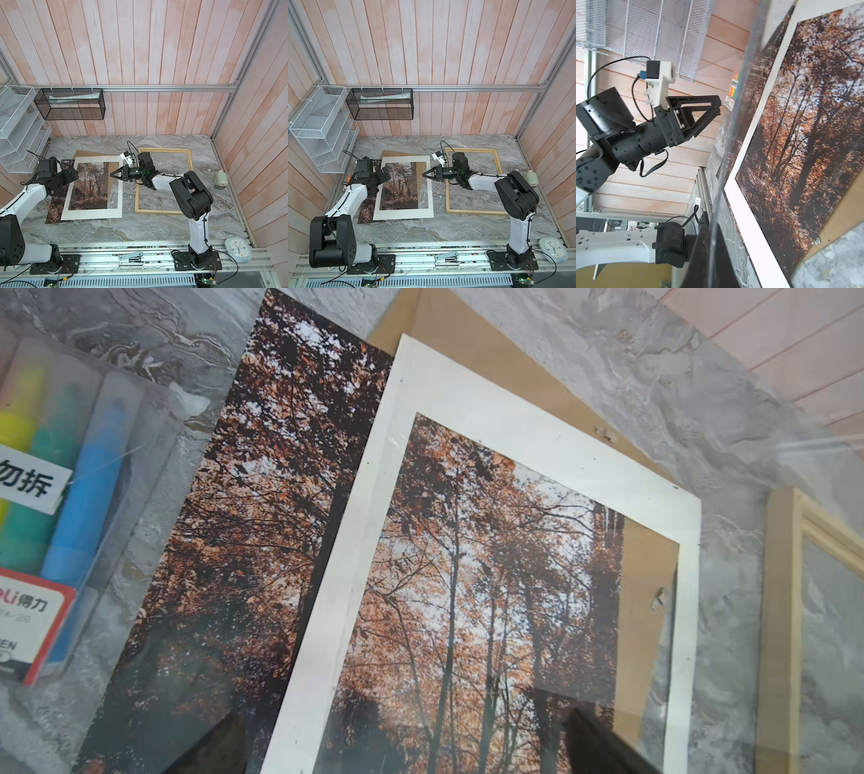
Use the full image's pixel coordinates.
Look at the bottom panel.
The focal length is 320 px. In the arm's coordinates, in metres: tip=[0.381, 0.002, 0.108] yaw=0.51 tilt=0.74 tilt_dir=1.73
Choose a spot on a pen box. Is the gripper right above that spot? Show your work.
Pen box: at (29, 495)
Spot straight below the gripper: (351, 676)
Gap right in the picture ~ -0.145 m
Gap up in the picture ~ 0.079 m
Picture right, in the arm's axes = (cos(yaw), sin(yaw)) = (cos(0.51), sin(0.51)) = (0.873, 0.488)
Picture up, in the arm's axes = (-sin(yaw), cos(yaw)) = (-0.488, 0.873)
Move = gap right * picture right + gap up * picture up = -0.145 * (0.873, 0.488) + 0.079 * (-0.488, 0.873) = (-0.165, -0.002) m
Goal = tip + move = (0.381, 0.002) + (-0.165, -0.002) = (0.216, 0.000) m
Length of the move = sqrt((-0.165)**2 + (-0.002)**2) = 0.165 m
Lined up (within 0.02 m)? 0.165 >= 0.02, so no
